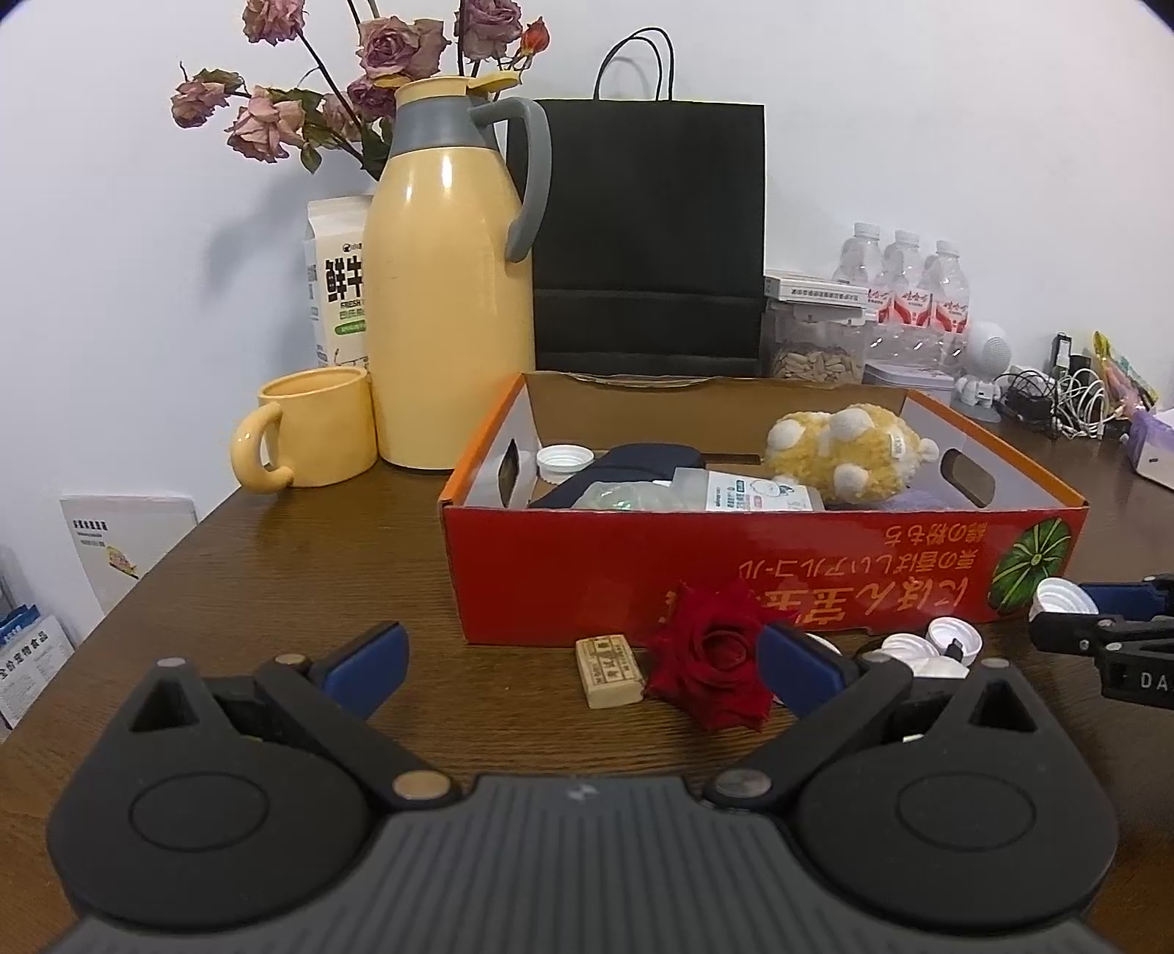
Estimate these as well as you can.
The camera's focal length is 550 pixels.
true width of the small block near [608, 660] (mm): 23
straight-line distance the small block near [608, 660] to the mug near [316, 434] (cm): 29
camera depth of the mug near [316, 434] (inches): 15
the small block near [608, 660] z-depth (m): 0.21
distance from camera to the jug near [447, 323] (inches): 15
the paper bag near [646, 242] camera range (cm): 49
